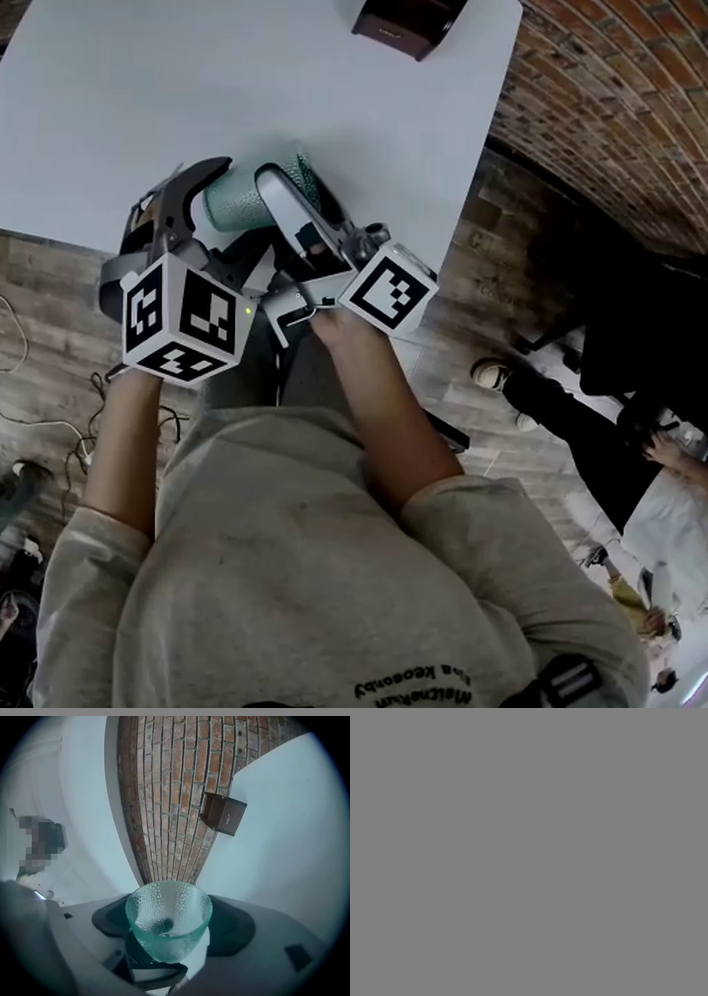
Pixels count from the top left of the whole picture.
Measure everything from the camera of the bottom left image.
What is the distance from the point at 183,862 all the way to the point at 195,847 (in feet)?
0.610

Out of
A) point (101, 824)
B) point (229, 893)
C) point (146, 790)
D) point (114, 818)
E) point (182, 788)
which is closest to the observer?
point (229, 893)

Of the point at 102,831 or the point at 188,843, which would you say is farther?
the point at 102,831

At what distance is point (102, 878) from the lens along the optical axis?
78.15 inches

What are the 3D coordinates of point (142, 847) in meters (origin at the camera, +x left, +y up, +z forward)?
(0.290, 0.072, 0.754)

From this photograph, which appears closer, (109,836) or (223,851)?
(223,851)

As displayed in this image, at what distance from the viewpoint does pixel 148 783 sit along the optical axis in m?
0.390

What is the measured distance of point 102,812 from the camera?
1.517 feet

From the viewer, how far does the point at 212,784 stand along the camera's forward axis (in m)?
0.298

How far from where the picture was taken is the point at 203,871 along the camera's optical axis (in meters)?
0.575

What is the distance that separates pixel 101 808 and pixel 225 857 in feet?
2.627

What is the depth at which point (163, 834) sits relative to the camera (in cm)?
57.7

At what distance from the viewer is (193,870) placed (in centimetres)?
68.8

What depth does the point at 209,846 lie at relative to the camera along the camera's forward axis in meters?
0.500

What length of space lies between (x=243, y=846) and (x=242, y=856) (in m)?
0.024

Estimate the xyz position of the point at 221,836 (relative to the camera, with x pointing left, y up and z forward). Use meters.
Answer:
(-0.225, 0.086, 0.345)

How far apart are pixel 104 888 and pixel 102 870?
3.349 ft
